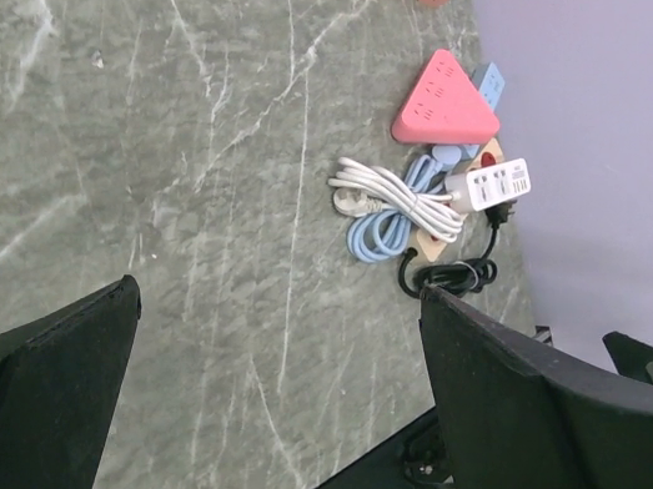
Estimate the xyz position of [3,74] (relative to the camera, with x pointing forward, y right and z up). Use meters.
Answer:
(0.325, -0.227, 0.120)

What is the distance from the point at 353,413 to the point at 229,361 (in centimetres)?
16.6

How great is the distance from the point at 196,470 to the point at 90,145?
0.28 metres

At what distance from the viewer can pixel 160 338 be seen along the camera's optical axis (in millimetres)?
386

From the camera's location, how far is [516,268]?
0.78m

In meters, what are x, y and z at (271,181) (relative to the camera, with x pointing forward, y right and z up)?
(0.473, -0.054, 0.061)

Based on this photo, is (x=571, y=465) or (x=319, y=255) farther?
(x=319, y=255)

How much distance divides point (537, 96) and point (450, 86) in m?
0.20

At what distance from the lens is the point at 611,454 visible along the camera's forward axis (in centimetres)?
6.1

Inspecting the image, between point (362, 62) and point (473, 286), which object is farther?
point (473, 286)

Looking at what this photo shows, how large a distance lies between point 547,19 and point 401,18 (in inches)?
9.19

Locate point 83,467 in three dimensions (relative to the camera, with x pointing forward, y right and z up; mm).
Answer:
(111, -57, -52)

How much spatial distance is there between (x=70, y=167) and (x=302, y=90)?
254mm

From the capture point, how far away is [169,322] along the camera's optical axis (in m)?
0.39

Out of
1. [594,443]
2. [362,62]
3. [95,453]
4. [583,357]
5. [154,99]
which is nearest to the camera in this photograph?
[594,443]

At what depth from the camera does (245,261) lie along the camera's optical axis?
0.45 m

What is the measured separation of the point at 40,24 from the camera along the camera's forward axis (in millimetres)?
344

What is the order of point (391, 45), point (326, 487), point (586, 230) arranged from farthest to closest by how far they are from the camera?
point (586, 230)
point (391, 45)
point (326, 487)

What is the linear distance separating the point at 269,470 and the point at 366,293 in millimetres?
208

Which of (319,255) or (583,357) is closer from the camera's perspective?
(319,255)

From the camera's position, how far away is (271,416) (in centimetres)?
45.0

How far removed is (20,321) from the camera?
0.32m

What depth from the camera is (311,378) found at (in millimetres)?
486
